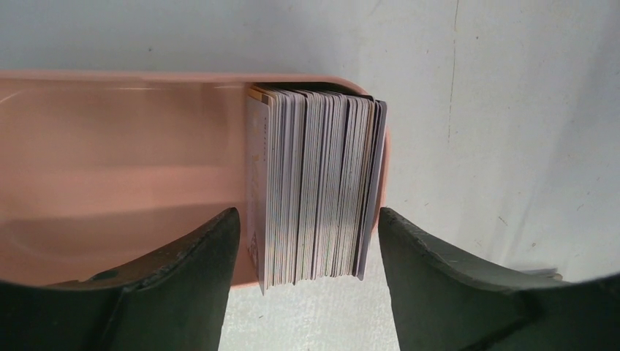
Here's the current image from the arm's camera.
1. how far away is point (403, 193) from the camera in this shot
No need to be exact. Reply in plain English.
Point (403, 193) sits 0.22 meters from the camera.
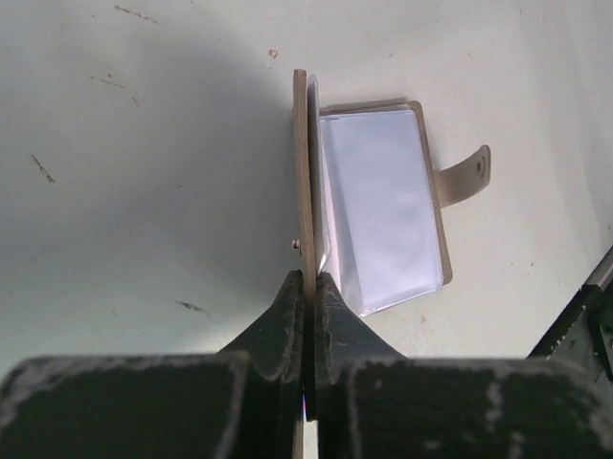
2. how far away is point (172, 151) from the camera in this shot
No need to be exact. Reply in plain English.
Point (172, 151) sits 0.16 meters from the camera.
